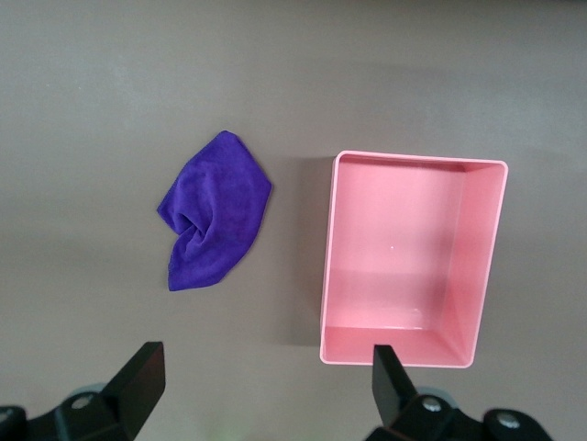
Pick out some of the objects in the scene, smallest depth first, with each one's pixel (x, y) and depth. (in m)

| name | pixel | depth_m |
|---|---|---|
| purple cloth | [215, 205] | 0.564 |
| pink plastic bin | [411, 239] | 0.603 |

